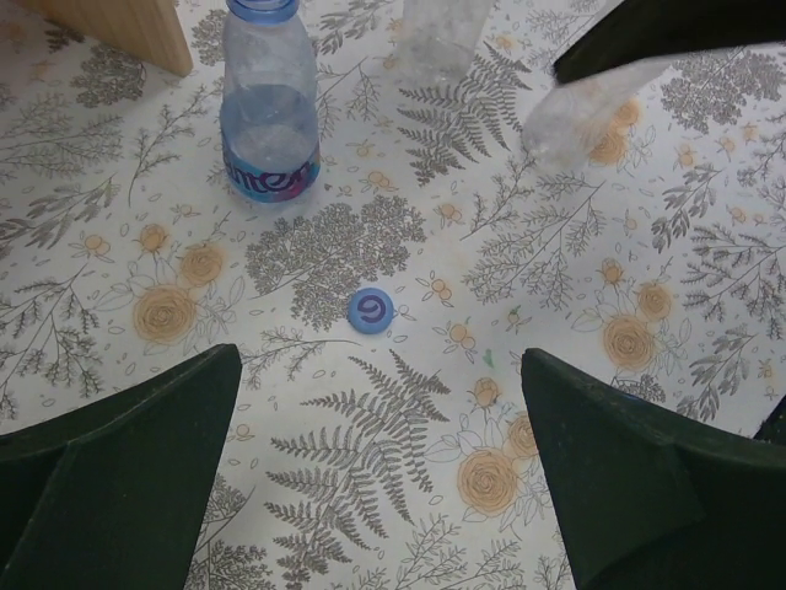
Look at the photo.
<question>Quick check: is the blue bottle cap at (372, 312) within 36 centimeters of the fingertips on the gripper, as the crow flies?</question>
<answer>yes</answer>
<question>Which sideways move, left or right, gets the gripper away from the blue label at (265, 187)?</question>
<answer>right</answer>
<question>To get the blue label onto the blue bottle cap at (372, 312), is the required image direction down or up?</question>
<answer>down</answer>
